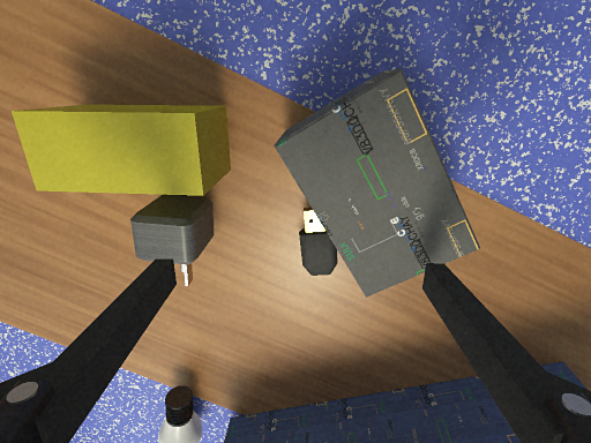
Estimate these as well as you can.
The z-distance from the camera to the spot at pixel (x=399, y=224) is 0.122 m.
The segment joining the spot at pixel (x=118, y=423) and the bulb located at (x=180, y=418) has a length of 0.079 m.
Along the camera's viewing axis, the plug located at (x=316, y=246) is 0.165 m out.
